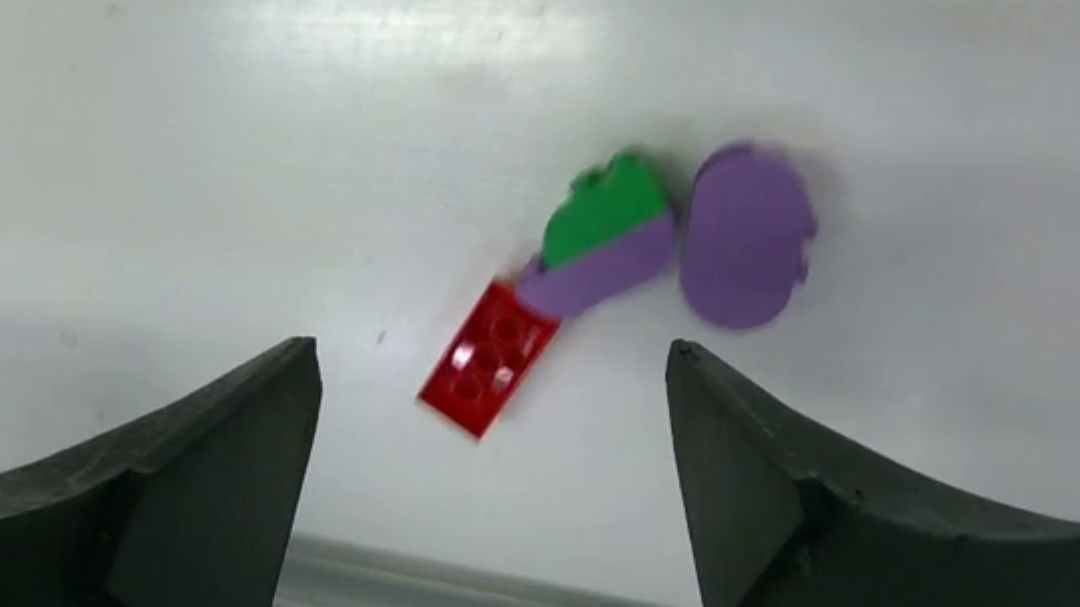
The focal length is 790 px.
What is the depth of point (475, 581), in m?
0.366
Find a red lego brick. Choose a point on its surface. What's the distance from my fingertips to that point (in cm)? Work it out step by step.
Where the fingertips would meet: at (489, 360), depth ≈ 14.9 cm
Red lego brick: at (499, 339), depth ≈ 30.6 cm
Forward = object depth − fingertip depth = 30.6 − 14.9 = 15.7 cm
Right of the fingertips ≈ -0.2 cm
Down from the fingertips ≈ 1.2 cm
Distance = √(forward² + right² + down²) = √(15.7² + (-0.2)² + 1.2²) = 15.7 cm
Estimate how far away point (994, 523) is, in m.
0.066
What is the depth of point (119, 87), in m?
0.339
